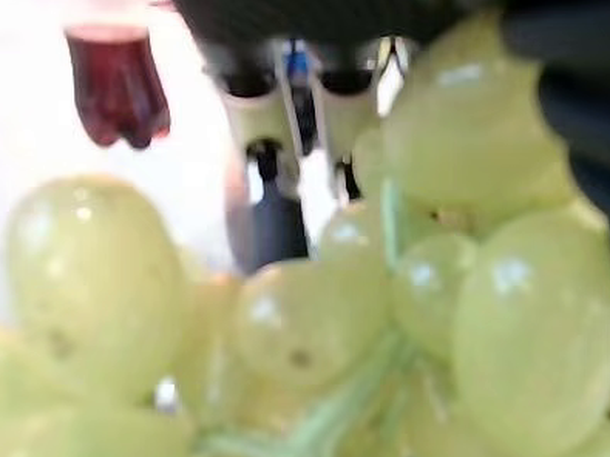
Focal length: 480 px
the point at column 147, row 454 distance to camera (cm) = 7.6
real distance the point at column 450, row 218 to the point at column 206, row 383 (cm) = 5.2
the point at column 382, row 355 camera distance (cm) = 8.1
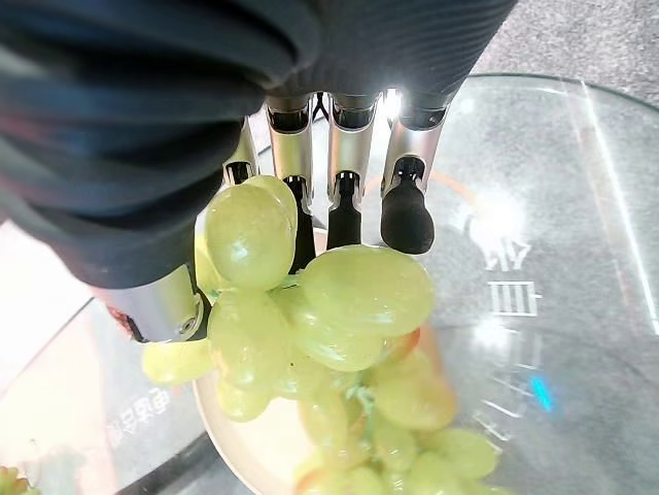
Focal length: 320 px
the point at column 565, row 469 distance to camera (cm) = 18.0
real distance the point at column 637, row 398 to the point at column 387, row 219 (cm) = 18.1
the point at column 476, row 447 camera distance (cm) = 13.5
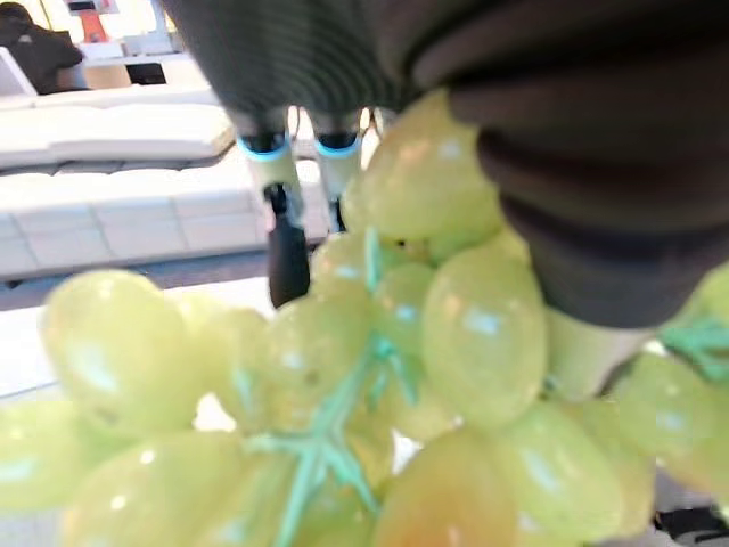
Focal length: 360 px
the point at column 193, row 459 distance to camera (cm) = 6.9
real distance the point at column 351, row 238 to the point at column 131, row 500 (cm) = 7.0
the point at column 131, row 500 camera distance (cm) = 6.2
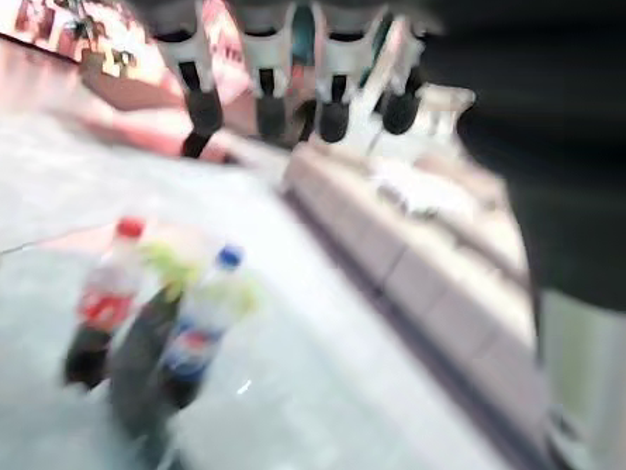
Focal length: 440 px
the point at column 607, row 352 distance to camera (cm) = 8.4
real distance the point at column 607, row 352 to the point at column 612, row 158 (cm) = 4.9
the point at column 598, row 166 camera distance (cm) = 5.3
